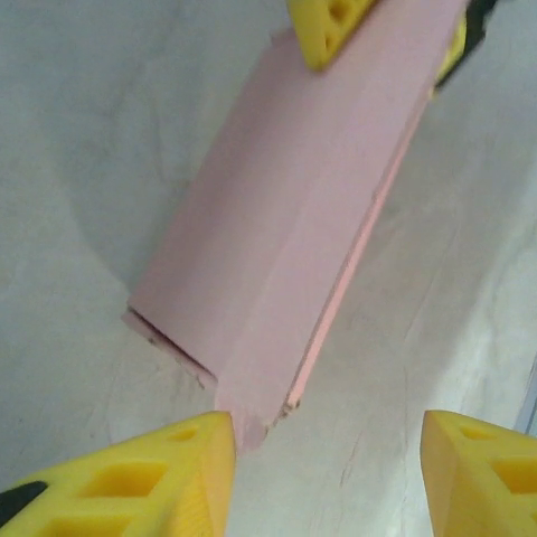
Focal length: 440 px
Laterally, the pink paper box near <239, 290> lies away from the gripper tips by 38 mm left.
In the pointing direction, the distance still to close between the jaws and the pink paper box is 102 mm.
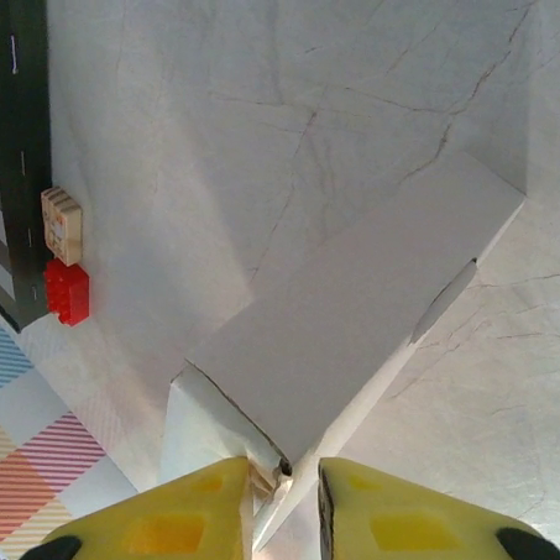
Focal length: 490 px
Laterally, the red block lies away from the gripper tips by 180 mm left.
In the pointing direction, the distance still to close between the jaws and the red block is 299 mm.
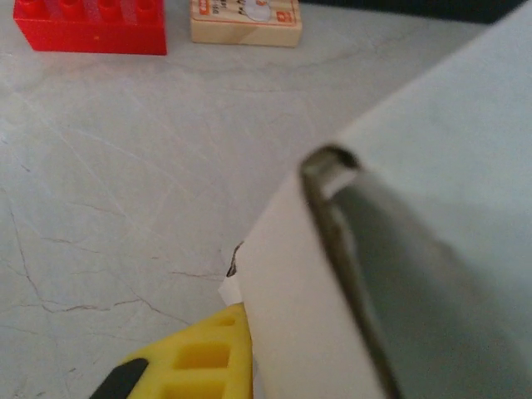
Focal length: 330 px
In the pointing direction, the distance still to close between the jaws and the wooden block near <259, 22> is 127 mm.
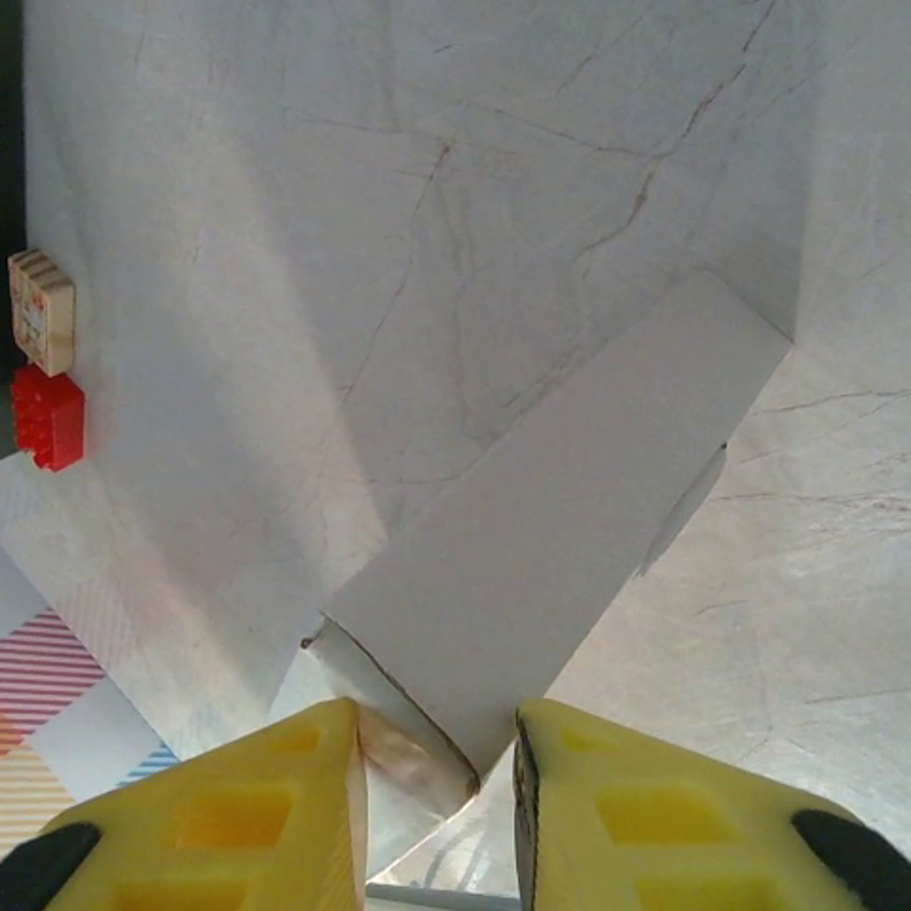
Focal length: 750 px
In the pointing direction, the distance still to close between the jaws and the red block near <48, 403> is 294 mm.
